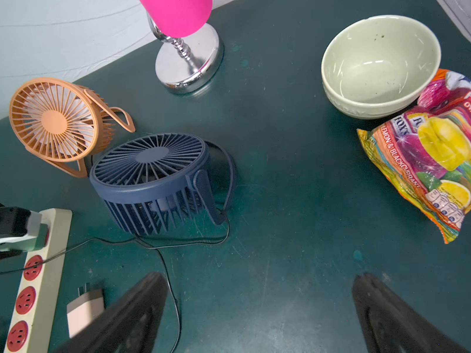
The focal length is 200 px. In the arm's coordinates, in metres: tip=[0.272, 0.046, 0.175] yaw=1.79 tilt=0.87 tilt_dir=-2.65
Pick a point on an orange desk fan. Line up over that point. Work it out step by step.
Orange desk fan: at (61, 118)
Spot straight below the gripper: (297, 266)
Gap right in the image: about -0.365 m
Gap up in the image: about 0.208 m
Image right, in the arm's axes = (cos(yaw), sin(yaw)) = (cos(1.79), sin(1.79)) = (-0.217, 0.976)
Image up, in the arm's axes = (-sin(yaw), cos(yaw)) = (-0.976, -0.217)
Move = gap right * image right + gap up * image up = -0.365 * (-0.217, 0.976) + 0.208 * (-0.976, -0.217) = (-0.124, -0.401) m
Goal = tip + move = (0.272, 0.046) + (-0.124, -0.401) = (0.148, -0.355) m
Length of the move = sqrt((-0.124)^2 + (-0.401)^2) = 0.420 m
Lined up before the move (within 0.02 m)? 0.420 >= 0.02, so no
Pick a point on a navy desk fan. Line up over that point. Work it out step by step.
Navy desk fan: at (149, 179)
Spot straight below the gripper: (297, 266)
Gap right in the image: about -0.134 m
Gap up in the image: about 0.080 m
Image right, in the arm's axes = (cos(yaw), sin(yaw)) = (cos(1.79), sin(1.79)) = (-0.217, 0.976)
Image up, in the arm's axes = (-sin(yaw), cos(yaw)) = (-0.976, -0.217)
Move = gap right * image right + gap up * image up = -0.134 * (-0.217, 0.976) + 0.080 * (-0.976, -0.217) = (-0.049, -0.148) m
Goal = tip + move = (0.272, 0.046) + (-0.049, -0.148) = (0.223, -0.102) m
Length of the move = sqrt((-0.049)^2 + (-0.148)^2) = 0.156 m
Lined up before the move (within 0.02 m)? 0.156 >= 0.02, so no
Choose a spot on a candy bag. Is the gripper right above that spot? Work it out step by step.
Candy bag: at (456, 145)
Spot straight below the gripper: (297, 266)
Gap right in the image: about 0.154 m
Gap up in the image: about 0.100 m
Image right, in the arm's axes = (cos(yaw), sin(yaw)) = (cos(1.79), sin(1.79)) = (-0.217, 0.976)
Image up, in the arm's axes = (-sin(yaw), cos(yaw)) = (-0.976, -0.217)
Move = gap right * image right + gap up * image up = 0.154 * (-0.217, 0.976) + 0.100 * (-0.976, -0.217) = (-0.131, 0.129) m
Goal = tip + move = (0.272, 0.046) + (-0.131, 0.129) = (0.141, 0.175) m
Length of the move = sqrt((-0.131)^2 + 0.129^2) = 0.184 m
Lined up (within 0.02 m)? 0.184 >= 0.02, so no
